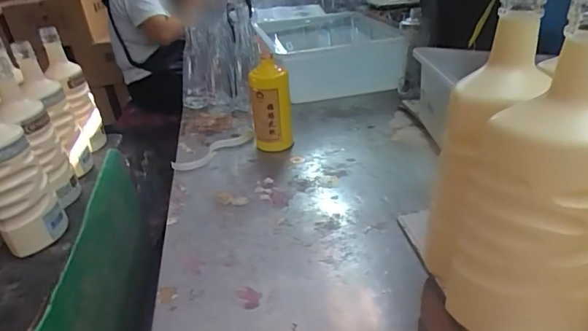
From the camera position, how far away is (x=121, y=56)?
58.91 inches

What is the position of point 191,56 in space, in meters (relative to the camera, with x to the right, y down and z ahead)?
(-0.240, -0.255, 1.048)

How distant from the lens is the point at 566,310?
330mm

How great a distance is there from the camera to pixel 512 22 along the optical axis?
33.5 cm

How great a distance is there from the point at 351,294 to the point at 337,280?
0.099 feet

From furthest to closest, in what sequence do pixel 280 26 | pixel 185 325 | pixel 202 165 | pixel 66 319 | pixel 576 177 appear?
1. pixel 280 26
2. pixel 202 165
3. pixel 66 319
4. pixel 185 325
5. pixel 576 177

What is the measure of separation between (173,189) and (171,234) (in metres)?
0.134

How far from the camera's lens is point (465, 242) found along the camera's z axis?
338 millimetres

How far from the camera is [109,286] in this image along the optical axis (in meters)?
0.738

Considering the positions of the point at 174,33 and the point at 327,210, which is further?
the point at 174,33

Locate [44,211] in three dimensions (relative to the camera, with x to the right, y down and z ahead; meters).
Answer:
(-0.350, 0.064, 0.628)

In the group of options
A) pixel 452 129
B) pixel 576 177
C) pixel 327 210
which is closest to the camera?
pixel 576 177

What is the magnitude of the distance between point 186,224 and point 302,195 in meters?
0.199

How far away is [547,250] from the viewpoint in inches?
11.50

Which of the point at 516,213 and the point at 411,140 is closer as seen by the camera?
the point at 516,213

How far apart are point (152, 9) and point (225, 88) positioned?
417mm

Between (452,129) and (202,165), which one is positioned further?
(202,165)

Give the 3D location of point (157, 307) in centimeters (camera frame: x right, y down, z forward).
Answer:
(-16.9, 17.7, 55.7)

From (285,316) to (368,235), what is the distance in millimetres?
195

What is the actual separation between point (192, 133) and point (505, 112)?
2.491ft

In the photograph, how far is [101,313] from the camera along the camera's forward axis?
2.258ft

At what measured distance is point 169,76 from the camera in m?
1.454

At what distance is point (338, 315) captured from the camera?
54.1 cm
